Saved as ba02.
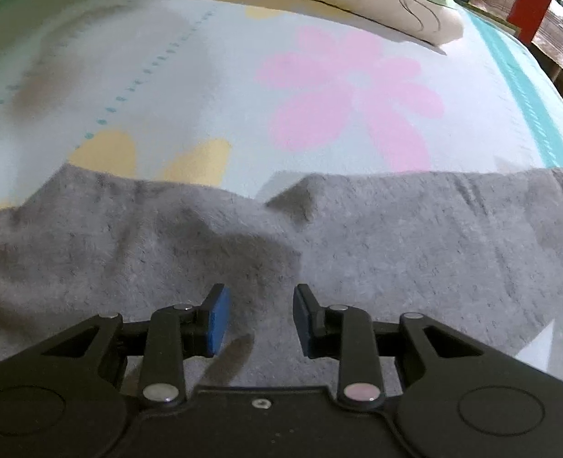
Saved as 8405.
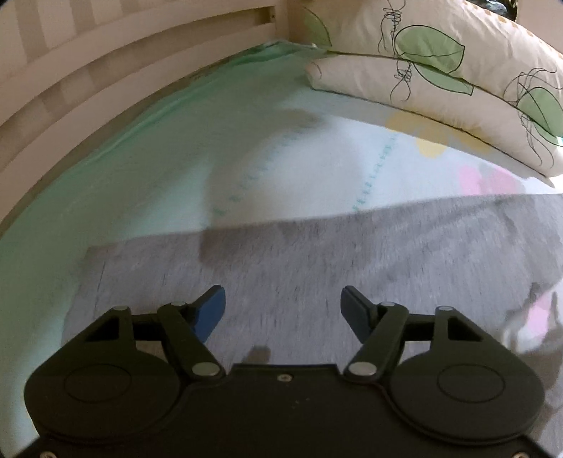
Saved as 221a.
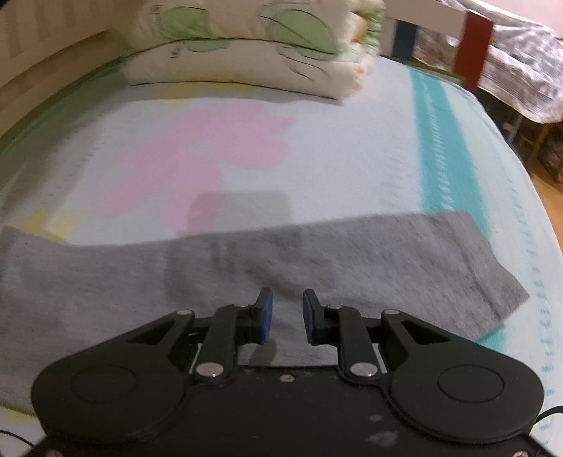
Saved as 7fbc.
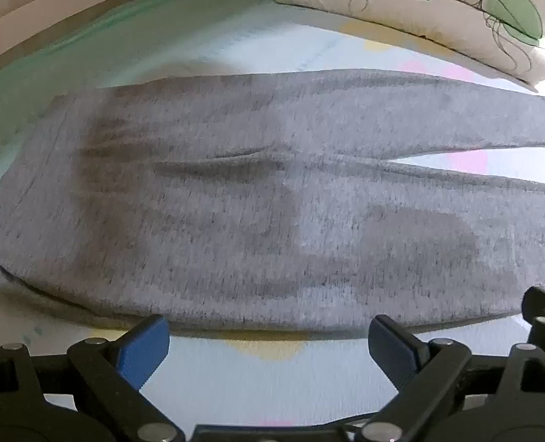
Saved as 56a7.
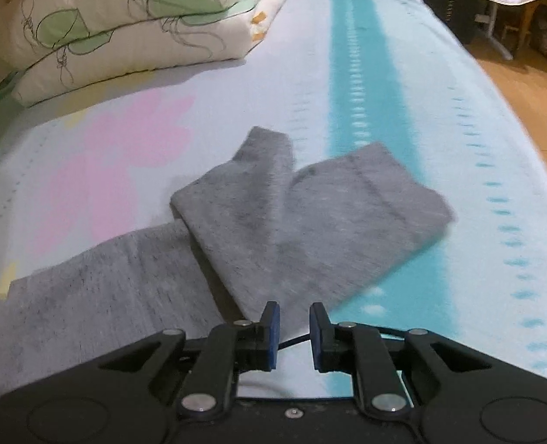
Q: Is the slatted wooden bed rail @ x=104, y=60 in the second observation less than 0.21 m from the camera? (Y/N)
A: N
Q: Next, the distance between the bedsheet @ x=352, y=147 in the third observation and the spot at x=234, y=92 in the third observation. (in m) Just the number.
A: 0.279
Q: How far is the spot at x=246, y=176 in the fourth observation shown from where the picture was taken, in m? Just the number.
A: 0.376
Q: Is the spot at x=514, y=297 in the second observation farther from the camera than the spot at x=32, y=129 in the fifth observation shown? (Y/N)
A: N
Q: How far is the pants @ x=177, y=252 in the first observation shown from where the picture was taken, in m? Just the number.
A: 0.202
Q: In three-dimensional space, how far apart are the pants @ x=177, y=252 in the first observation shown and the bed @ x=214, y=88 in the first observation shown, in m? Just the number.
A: 0.187
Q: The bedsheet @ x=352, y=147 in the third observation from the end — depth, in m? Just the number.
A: 0.331
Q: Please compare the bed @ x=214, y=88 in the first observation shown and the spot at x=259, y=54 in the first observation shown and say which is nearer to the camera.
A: bed @ x=214, y=88 in the first observation shown
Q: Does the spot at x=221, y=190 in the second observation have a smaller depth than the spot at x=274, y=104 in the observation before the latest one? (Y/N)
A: Y
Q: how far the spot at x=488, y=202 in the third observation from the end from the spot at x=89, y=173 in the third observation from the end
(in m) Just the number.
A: 0.563
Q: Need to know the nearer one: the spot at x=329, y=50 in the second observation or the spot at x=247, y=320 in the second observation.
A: spot at x=247, y=320 in the second observation
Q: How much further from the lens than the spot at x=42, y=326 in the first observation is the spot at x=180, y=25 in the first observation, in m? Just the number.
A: 0.222
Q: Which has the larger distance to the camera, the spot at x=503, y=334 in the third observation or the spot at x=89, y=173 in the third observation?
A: spot at x=89, y=173 in the third observation
